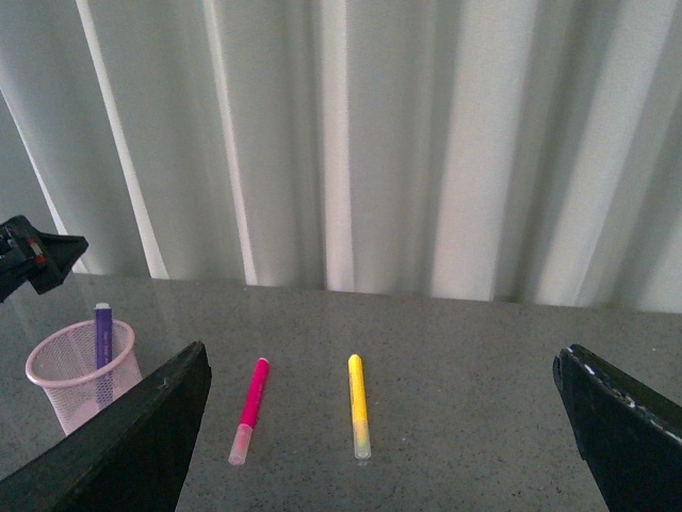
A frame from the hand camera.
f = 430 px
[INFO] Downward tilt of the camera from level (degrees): 28 deg
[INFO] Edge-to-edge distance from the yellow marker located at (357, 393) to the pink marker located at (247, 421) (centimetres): 9.4 centimetres
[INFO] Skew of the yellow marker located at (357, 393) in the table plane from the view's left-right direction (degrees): 88 deg
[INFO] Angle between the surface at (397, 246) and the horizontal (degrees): 87 deg
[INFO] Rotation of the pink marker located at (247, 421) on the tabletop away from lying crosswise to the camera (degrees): 88 deg
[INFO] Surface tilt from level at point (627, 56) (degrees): 85 deg
